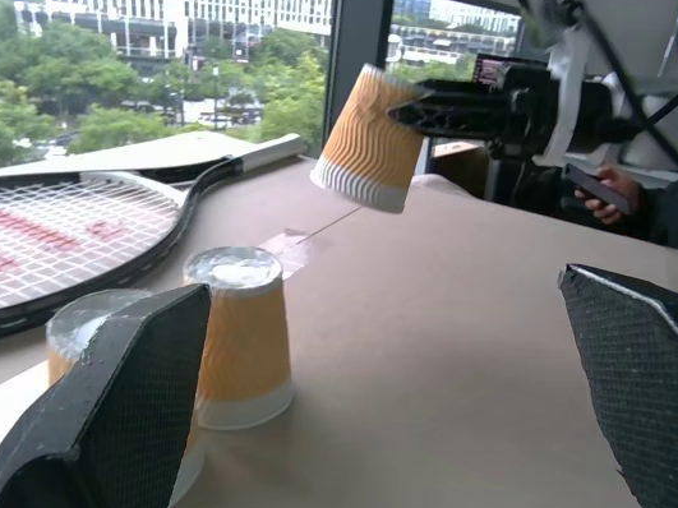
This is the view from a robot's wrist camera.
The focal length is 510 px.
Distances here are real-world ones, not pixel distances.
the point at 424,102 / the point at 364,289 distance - 178 millimeters
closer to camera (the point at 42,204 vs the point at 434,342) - the point at 434,342
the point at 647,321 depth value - 73 millimeters
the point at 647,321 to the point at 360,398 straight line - 249 millimeters
